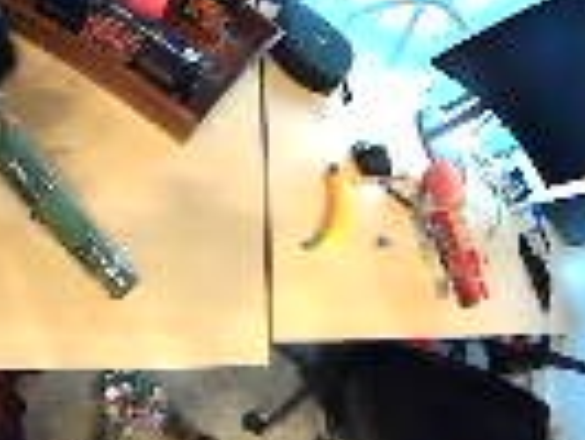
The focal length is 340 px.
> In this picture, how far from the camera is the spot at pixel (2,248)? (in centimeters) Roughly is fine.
23 centimeters
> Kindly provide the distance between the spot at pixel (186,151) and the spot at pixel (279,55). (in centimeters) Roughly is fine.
21 centimeters
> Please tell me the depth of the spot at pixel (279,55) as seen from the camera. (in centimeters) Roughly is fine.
45 centimeters
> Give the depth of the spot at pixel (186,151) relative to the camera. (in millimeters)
351 millimeters
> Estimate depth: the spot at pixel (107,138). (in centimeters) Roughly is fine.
31 centimeters
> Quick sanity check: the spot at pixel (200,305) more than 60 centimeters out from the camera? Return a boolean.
false
